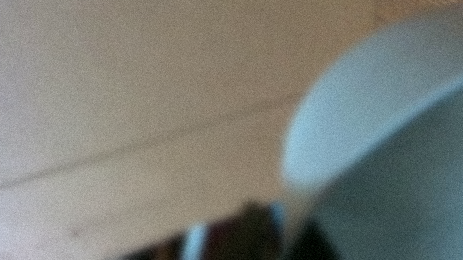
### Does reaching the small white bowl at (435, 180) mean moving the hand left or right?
Right

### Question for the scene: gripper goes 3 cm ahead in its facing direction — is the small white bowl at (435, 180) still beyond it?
Yes

